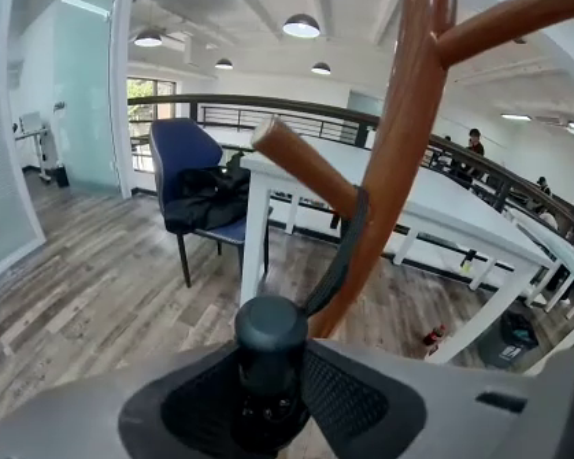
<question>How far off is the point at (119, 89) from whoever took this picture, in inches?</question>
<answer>~52.0 in</answer>
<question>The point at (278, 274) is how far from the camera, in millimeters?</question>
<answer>~1262 mm</answer>
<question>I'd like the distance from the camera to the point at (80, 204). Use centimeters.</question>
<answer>~152.7 cm</answer>
